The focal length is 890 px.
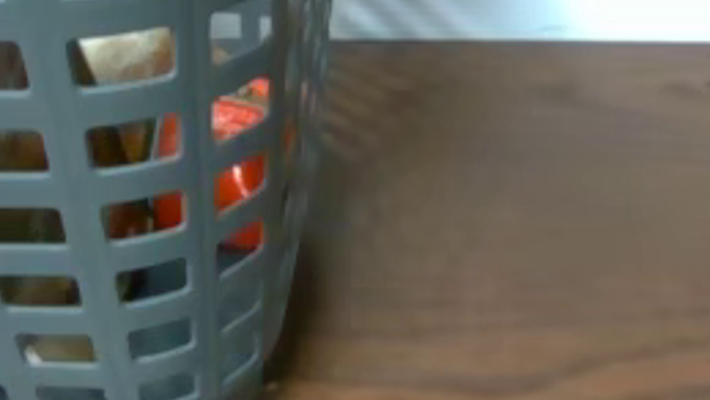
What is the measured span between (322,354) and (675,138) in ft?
0.852

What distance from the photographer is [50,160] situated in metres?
0.208

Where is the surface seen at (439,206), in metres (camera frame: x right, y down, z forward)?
(0.042, 0.004, 0.446)

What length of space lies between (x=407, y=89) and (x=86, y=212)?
1.183 ft

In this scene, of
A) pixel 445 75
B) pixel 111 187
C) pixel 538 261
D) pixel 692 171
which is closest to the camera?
pixel 111 187

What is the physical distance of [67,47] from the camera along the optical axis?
19.0cm

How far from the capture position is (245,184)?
0.249m

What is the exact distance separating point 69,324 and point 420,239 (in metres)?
0.212

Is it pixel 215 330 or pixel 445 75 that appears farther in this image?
pixel 445 75

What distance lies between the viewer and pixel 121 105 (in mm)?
202

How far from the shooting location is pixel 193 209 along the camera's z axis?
0.230 metres

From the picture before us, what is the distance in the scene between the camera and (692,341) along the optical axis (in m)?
0.361

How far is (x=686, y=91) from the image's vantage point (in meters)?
0.548

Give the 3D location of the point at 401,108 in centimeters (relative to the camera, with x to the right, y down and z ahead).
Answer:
(2.8, -5.5, 53.6)

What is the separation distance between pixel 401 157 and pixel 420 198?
42 millimetres

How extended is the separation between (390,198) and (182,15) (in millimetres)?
270

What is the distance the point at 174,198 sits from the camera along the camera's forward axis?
22.9 centimetres

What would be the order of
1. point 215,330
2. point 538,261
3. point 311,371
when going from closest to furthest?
point 215,330
point 311,371
point 538,261

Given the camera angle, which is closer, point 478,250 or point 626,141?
point 478,250

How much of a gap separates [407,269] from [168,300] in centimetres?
17.5

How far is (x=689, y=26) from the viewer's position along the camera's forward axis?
607mm

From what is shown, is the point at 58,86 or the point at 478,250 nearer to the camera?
the point at 58,86

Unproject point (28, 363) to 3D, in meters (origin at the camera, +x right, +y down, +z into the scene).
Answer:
(-0.095, 0.047, 0.254)
